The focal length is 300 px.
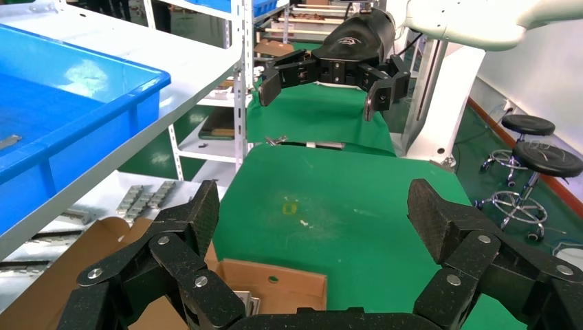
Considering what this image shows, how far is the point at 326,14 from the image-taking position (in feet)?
10.231

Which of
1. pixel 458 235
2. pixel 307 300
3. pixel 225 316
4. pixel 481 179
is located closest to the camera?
pixel 225 316

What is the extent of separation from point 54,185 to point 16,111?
183 millimetres

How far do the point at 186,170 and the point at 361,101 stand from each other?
132.1 cm

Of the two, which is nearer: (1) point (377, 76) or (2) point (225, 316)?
(2) point (225, 316)

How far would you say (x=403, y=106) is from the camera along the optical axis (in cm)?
370.4

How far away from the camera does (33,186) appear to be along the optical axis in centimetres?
25.1

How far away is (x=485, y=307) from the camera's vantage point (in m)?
0.515

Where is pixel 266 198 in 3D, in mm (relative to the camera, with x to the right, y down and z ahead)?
(-64, 73, 742)

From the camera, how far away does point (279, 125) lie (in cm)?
150.9

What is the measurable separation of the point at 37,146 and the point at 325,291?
0.421m

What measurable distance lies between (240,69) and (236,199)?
14.10 inches

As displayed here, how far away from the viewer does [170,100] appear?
1.636 ft

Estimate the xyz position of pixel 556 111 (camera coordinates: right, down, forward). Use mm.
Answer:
(2182, -477, 2448)

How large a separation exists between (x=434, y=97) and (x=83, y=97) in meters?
1.860

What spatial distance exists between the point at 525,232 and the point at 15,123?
99.64 inches

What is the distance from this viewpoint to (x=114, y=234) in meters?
0.508

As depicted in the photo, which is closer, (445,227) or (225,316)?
(225,316)

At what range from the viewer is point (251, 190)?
2.518ft

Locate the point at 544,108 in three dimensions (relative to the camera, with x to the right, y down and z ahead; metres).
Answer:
(2.191, -0.519, 2.571)

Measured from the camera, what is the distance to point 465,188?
7.677 ft

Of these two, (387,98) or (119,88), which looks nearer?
(387,98)

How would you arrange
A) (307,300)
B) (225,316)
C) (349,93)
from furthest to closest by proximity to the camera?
(349,93) → (307,300) → (225,316)
